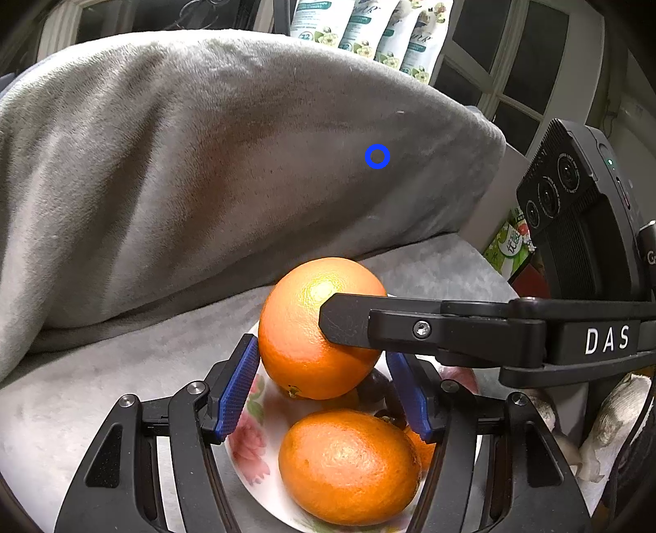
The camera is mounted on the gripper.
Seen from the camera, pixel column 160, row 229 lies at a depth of 0.12 metres.
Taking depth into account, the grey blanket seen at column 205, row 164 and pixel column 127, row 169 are 0.04 metres apart.
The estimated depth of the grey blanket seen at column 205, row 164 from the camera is 0.11 metres.
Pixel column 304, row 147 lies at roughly 0.14 metres from the camera.
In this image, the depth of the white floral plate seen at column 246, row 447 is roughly 0.11 metres.
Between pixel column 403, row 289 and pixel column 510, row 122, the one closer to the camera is pixel column 403, row 289.
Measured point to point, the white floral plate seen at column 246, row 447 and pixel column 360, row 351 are 0.08 metres apart.
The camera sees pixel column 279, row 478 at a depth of 0.10 metres.
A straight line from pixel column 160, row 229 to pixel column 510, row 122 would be 2.05 metres long.
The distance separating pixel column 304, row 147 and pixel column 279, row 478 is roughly 0.19 metres.
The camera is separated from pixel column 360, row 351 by 0.10 metres.
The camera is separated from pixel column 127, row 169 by 0.09 metres.
